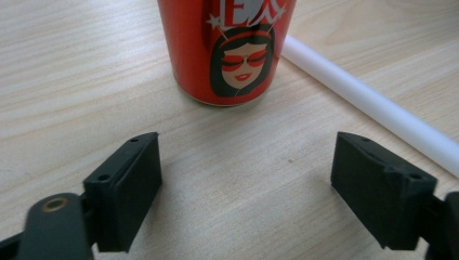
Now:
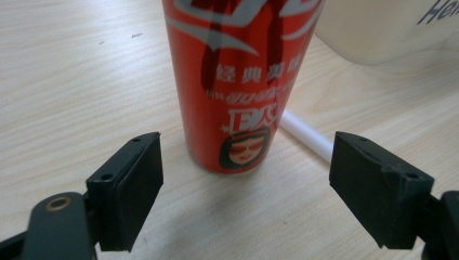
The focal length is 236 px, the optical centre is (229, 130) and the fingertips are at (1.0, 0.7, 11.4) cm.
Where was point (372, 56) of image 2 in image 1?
out of view
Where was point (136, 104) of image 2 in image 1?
[117, 34]
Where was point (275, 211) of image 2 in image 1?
[279, 149]
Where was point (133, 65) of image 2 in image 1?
out of view
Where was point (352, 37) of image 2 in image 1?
out of view
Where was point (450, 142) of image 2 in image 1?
out of view
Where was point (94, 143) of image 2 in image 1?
[66, 74]
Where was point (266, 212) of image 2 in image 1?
[269, 150]
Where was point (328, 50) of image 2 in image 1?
out of view
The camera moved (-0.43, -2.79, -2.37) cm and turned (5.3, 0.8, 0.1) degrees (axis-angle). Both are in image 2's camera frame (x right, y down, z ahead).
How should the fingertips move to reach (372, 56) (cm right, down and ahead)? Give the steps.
Match in image 1: out of view, so can't triangulate
Depth by eye ≈ 21.1 cm
Right of the camera ≈ 13.0 cm
Down from the camera ≈ -6.6 cm
From the fingertips = (right, down, depth) − fingertips = (13.0, -6.6, 21.1) − (1.0, 0.7, 11.4) = (12.0, -7.3, 9.7) cm
If I closed now, would that point be between the fingertips? no
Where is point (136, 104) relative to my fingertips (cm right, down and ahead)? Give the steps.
Match in image 1: (117, 34)
Lens distortion: small
Corrected for the turn = (117, 34) rotated by (-5.3, -0.8, -0.1) degrees = (116, 58)
Parallax in y = 58 − 104 = -46 px
Pixels from centre = 58 − 130 = -72 px
Depth = (focal length × move down − pixels from centre × move ahead) ÷ parallax = (236 × (-2.79) − (-72) × (-2.37)) ÷ (-46) = (-658.44 − 170.64) ÷ (-46) = -829.08 ÷ (-46) = 18.0 cm
Right of the camera = (x − centre x) × depth ÷ focal length = (136 − 229) × 18.0 ÷ 236 = -7.1 cm
Down from the camera = (y − centre y) × depth ÷ focal length = (104 − 130) × 18.0 ÷ 236 = -2.0 cm
From the fingertips = (right, down, depth) − fingertips = (-7.1, -2.0, 18.0) − (1.0, 0.7, 11.4) = (-8.1, -2.7, 6.6) cm
If I closed now, would that point be between the fingertips? no
